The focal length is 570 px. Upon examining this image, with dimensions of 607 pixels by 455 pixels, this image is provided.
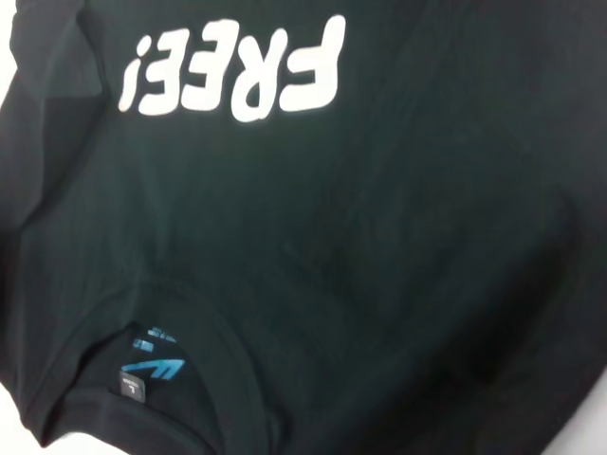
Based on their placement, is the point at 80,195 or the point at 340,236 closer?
the point at 340,236

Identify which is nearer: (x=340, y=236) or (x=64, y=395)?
(x=340, y=236)

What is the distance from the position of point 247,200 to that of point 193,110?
0.256ft

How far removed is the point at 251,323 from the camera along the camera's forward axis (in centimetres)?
27.1

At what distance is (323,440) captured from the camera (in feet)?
0.770

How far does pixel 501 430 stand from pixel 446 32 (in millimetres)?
159

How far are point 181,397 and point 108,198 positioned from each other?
14.5cm

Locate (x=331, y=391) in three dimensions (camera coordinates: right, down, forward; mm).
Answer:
(9, 67, 238)

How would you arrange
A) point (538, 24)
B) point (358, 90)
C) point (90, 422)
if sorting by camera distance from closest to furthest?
point (538, 24), point (358, 90), point (90, 422)

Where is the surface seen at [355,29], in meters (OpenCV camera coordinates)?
(0.022, -0.095, 0.274)

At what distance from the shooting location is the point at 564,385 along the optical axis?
19.1 centimetres

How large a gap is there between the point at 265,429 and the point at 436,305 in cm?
9.4

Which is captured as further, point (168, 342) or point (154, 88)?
point (154, 88)

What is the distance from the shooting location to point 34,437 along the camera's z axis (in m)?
0.354

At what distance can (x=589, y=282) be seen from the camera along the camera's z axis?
7.61 inches

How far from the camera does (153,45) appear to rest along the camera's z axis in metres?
0.374

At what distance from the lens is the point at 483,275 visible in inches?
8.39

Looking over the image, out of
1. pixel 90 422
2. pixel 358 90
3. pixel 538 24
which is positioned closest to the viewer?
pixel 538 24

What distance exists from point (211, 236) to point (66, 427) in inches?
5.78

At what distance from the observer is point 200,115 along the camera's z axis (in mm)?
330

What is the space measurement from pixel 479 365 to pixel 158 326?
0.567ft

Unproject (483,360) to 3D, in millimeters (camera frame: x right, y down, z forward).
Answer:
(62, 47, 207)

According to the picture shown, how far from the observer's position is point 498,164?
219 mm
